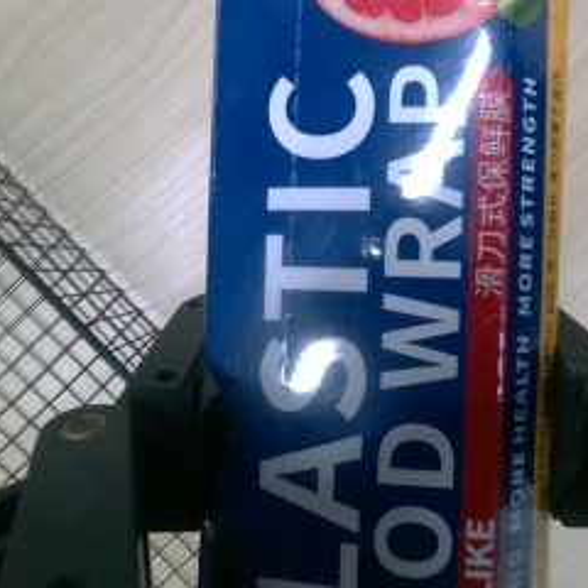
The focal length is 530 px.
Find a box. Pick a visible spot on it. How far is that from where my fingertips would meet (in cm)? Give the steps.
Where the fingertips would meet: at (356, 329), depth ≈ 11.4 cm
Box: at (388, 101), depth ≈ 7.5 cm
Ahead = object depth − fingertip depth = 7.5 − 11.4 = -3.9 cm
Right of the fingertips ≈ 0.1 cm
Down from the fingertips ≈ -3.5 cm
Total distance = √(ahead² + right² + down²) = √((-3.9)² + 0.1² + (-3.5)²) = 5.2 cm
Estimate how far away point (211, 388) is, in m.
0.081
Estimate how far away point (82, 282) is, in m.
0.249
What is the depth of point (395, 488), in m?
0.077
